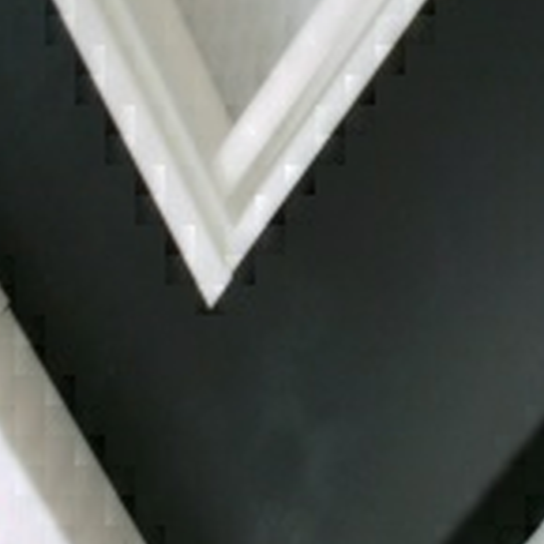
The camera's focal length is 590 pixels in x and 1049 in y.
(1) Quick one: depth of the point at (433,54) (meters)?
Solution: About 0.184m from the camera.
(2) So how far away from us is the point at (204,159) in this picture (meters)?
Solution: 0.139m.
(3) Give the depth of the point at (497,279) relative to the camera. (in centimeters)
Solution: Maybe 19.3cm.
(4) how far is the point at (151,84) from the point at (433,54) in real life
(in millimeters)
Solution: Just about 93mm.
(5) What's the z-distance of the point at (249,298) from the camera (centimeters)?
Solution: Estimated at 19.7cm.
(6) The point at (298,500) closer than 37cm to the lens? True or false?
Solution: true
